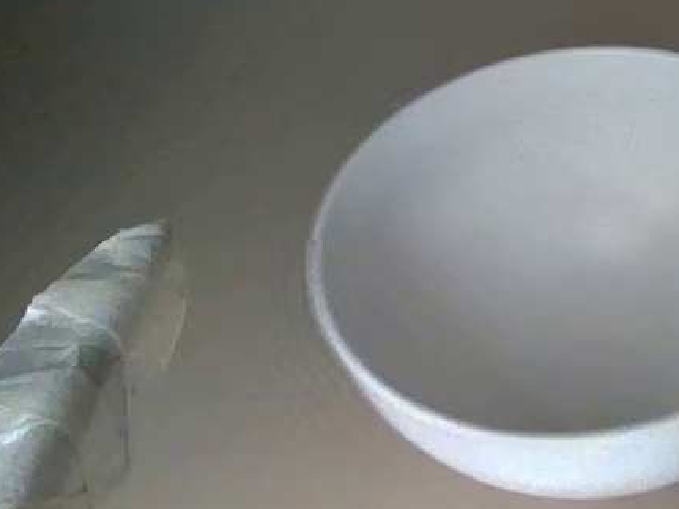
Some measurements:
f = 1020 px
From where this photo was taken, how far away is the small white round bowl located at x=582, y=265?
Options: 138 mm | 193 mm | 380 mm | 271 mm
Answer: 271 mm
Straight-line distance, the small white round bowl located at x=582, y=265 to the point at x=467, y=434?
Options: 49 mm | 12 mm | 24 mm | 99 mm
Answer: 99 mm
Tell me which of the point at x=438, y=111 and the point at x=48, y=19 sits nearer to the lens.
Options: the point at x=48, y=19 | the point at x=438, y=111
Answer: the point at x=438, y=111
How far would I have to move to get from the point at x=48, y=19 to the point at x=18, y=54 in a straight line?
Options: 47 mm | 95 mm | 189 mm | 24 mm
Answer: 24 mm
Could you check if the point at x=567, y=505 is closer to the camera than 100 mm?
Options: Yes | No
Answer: No
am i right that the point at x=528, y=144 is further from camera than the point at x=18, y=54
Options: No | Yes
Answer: No
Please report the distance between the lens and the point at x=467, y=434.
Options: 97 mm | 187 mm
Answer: 187 mm
